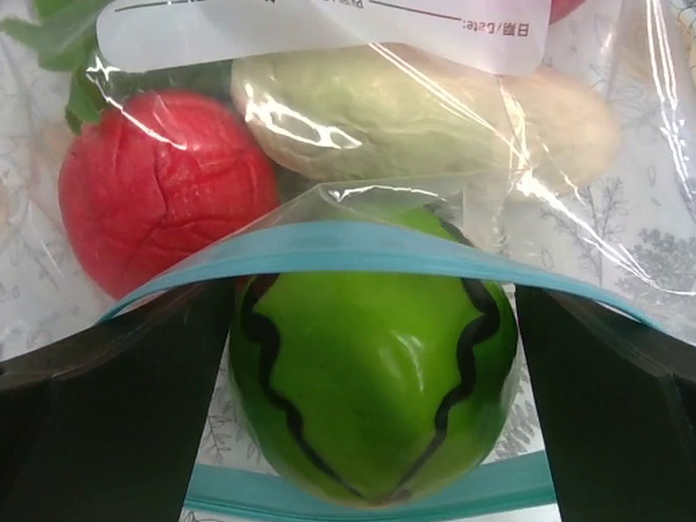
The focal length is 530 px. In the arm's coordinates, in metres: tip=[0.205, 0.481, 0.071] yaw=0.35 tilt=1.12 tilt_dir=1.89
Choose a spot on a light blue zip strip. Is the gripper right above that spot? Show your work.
Light blue zip strip: pixel (509, 485)
Going straight down, the gripper lands at: (372, 279)
Error right in the image ≈ 0.047 m
Error up in the image ≈ -0.062 m
Image right, in the arm's axes = (cos(yaw), sin(yaw)) = (cos(0.35), sin(0.35)) = (0.939, 0.343)
Image up, in the arm's axes = (-sin(yaw), cos(yaw)) = (-0.343, 0.939)
Move = error right × image right + error up × image up = 0.047 × (0.939, 0.343) + (-0.062) × (-0.343, 0.939) = (0.065, -0.042) m
New position = tip + move = (0.205, 0.481) + (0.065, -0.042) = (0.270, 0.439) m
Distance to move = √(0.065² + (-0.042)²) = 0.077 m
Lined up (within 0.02 m)? 0.077 ≥ 0.02, so no
